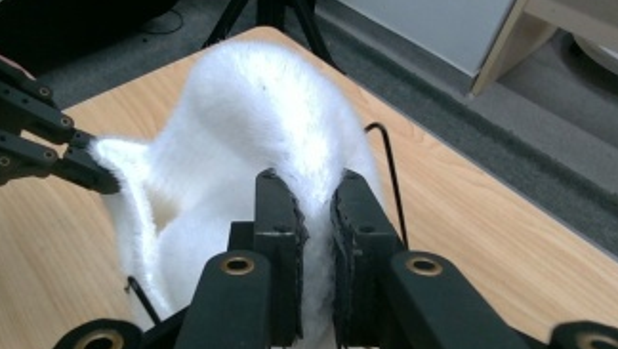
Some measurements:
1. how far apart the surface at [267, 220] and the surface at [338, 10]
1.77 m
2. dist the surface at [584, 155] to the surface at [527, 258]?
1.16 m
3. Which has the lower depth value, the surface at [182, 2] or the surface at [428, 184]?
The surface at [428, 184]
